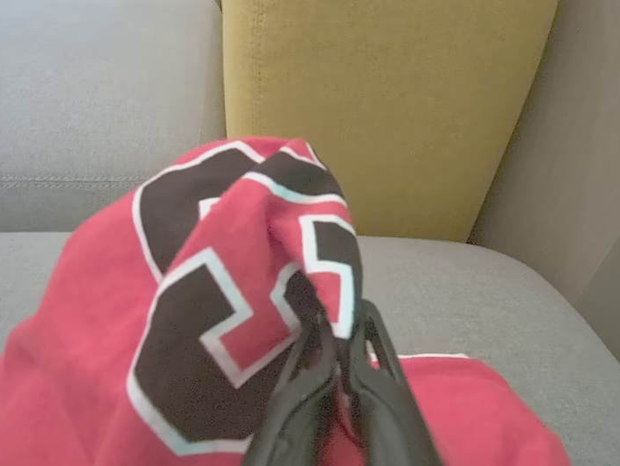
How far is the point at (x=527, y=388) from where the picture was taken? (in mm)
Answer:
260 millimetres
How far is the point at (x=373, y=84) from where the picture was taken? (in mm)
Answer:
405 millimetres
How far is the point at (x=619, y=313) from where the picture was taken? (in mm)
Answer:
433 millimetres
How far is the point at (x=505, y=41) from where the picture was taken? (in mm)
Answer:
398 millimetres
